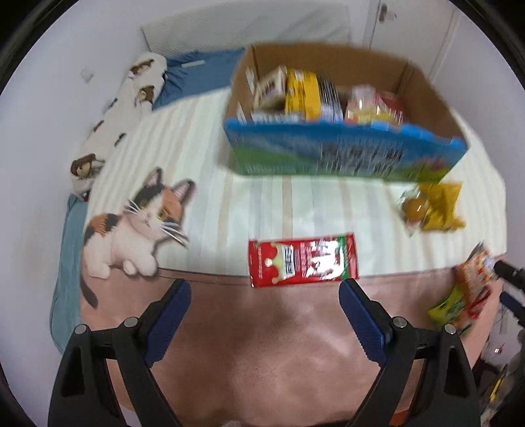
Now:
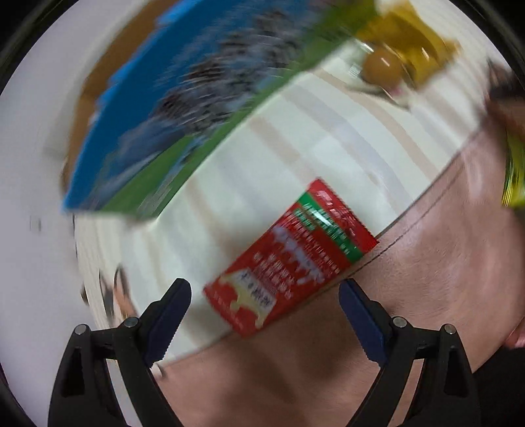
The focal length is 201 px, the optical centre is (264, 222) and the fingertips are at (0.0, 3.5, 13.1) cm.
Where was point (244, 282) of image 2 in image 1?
[285, 252]
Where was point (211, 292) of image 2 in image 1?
[259, 246]
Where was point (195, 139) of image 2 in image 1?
[313, 165]
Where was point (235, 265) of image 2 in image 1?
[288, 242]
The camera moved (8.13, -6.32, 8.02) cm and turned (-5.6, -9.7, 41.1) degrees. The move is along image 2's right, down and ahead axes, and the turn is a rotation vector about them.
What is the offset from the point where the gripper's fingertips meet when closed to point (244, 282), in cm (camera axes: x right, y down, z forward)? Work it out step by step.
In image 1: (285, 252)
Lens distortion: small
Without the rotation = (285, 252) rotated by (5.6, 9.7, -41.1) degrees = (326, 201)
Disparity in x = 326 - 244 = 82 px
Pixels from centre = 326 - 264 = 62 px
Depth = (focal length × move right - pixels from centre × move ahead) / disparity = (201 × 8.13 - 62 × 8.02) / 82 = (1634.13 - 497.24) / 82 = 1136.89 / 82 = 13.9 cm
Right of the camera ≈ -1.4 cm
Down from the camera ≈ 4.3 cm
Offset = (right, down, depth) - fingertips = (-1.4, 4.3, 13.9) - (0.0, 3.5, 13.1) = (-1.4, 0.8, 0.8) cm
Is that point where the fingertips would close? maybe
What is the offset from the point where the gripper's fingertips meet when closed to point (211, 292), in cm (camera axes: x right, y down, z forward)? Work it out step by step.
In image 1: (259, 246)
Lens distortion: small
Without the rotation = (259, 246) rotated by (5.6, 9.7, -41.1) degrees = (301, 214)
Disparity in x = 301 - 211 = 90 px
Pixels from centre = 301 - 264 = 37 px
Depth = (focal length × move right - pixels from centre × move ahead) / disparity = (201 × 8.13 - 37 × 8.02) / 90 = (1634.13 - 296.74) / 90 = 1337.39 / 90 = 14.9 cm
Right of the camera ≈ -4.2 cm
Down from the camera ≈ 5.5 cm
Offset = (right, down, depth) - fingertips = (-4.2, 5.5, 14.9) - (0.0, 3.5, 13.1) = (-4.2, 2.0, 1.8) cm
Is that point where the fingertips would close? no
